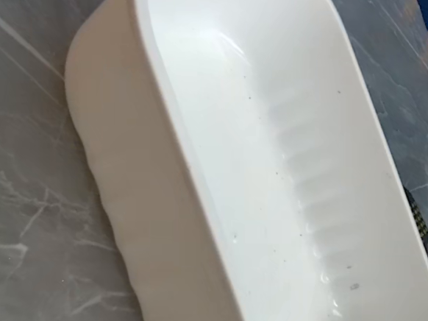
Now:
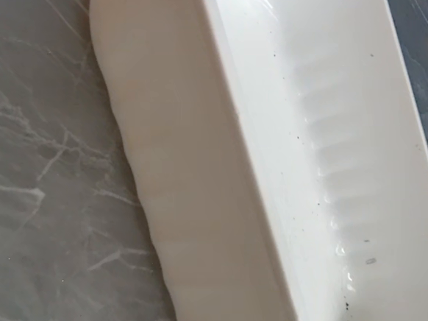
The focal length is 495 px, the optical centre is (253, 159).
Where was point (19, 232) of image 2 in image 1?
[4, 284]
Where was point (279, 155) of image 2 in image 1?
[257, 192]
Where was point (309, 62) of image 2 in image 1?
[283, 102]
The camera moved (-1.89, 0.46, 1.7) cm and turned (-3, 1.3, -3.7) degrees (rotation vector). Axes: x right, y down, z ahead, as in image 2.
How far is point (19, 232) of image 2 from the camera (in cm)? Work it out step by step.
In image 1: (4, 284)
Lens distortion: small, but non-square pixels can throw off triangulation
Depth ≈ 14.7 cm
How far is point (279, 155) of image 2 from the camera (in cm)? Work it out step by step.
In image 1: (257, 192)
Lens distortion: small
Corrected for the turn = (257, 192) rotated by (3, -1.3, 3.7) degrees = (244, 166)
Shift in x = 244 - 279 = -35 px
Pixels from centre = 244 - 253 = -9 px
Depth = (focal length × move right - pixels from centre × move ahead) / shift = (495 × (-1.89) - (-9) × 1.7) / (-35) = (-935.55 - (-15.3)) / (-35) = -920.25 / (-35) = 26.3 cm
